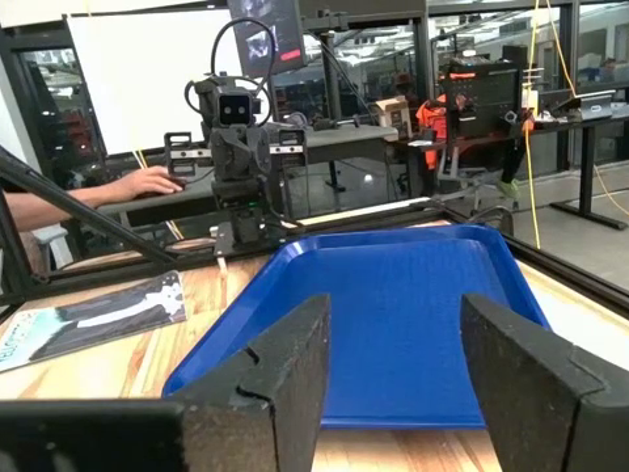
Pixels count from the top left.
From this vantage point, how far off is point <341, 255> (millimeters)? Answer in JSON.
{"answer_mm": 666}
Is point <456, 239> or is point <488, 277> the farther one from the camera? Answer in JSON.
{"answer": "point <456, 239>"}
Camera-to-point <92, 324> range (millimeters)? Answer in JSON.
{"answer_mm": 581}
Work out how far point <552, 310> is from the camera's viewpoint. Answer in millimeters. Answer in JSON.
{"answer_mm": 432}
